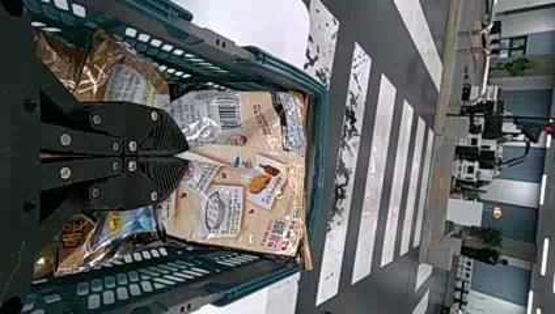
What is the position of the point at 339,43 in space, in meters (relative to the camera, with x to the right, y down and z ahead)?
(0.484, -0.875, 2.211)

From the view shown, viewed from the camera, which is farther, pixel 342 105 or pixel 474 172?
pixel 474 172

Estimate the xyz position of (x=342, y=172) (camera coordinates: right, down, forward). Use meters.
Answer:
(0.561, 0.143, 2.471)

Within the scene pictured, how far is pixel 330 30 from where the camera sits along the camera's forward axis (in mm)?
2090

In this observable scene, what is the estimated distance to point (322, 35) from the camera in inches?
79.49

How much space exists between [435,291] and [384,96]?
7.306 m

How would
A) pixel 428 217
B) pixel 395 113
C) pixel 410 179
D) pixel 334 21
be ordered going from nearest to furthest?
pixel 334 21 < pixel 395 113 < pixel 410 179 < pixel 428 217

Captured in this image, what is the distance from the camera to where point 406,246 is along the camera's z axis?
4.639 metres

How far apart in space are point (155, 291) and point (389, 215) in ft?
12.812

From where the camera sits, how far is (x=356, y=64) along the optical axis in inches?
97.32

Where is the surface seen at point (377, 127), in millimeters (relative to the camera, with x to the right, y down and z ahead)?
(1071, -302, 3039)

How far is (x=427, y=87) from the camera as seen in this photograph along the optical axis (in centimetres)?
476.0

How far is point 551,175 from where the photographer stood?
985.5 centimetres

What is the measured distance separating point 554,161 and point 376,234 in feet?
34.791

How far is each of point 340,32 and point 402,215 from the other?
3.073 metres

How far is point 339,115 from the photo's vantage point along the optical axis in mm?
2331

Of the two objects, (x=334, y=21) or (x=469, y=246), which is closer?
(x=334, y=21)

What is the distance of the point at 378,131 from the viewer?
3075 mm

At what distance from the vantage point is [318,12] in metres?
1.953

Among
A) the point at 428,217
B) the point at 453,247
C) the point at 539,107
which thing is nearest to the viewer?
the point at 428,217

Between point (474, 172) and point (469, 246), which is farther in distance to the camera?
point (469, 246)

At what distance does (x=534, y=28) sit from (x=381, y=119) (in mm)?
13065

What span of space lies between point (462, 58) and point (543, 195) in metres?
8.013
